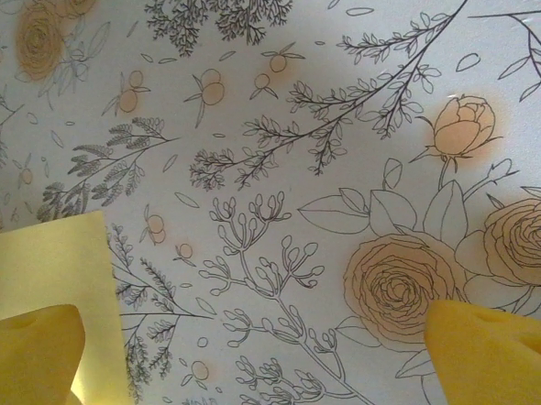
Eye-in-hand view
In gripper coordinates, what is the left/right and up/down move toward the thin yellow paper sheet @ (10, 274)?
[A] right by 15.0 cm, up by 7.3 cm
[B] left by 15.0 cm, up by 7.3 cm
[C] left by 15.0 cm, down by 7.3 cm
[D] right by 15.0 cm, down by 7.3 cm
C
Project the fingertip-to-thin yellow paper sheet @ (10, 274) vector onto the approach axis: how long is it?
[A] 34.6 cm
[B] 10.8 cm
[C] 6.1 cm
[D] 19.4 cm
B
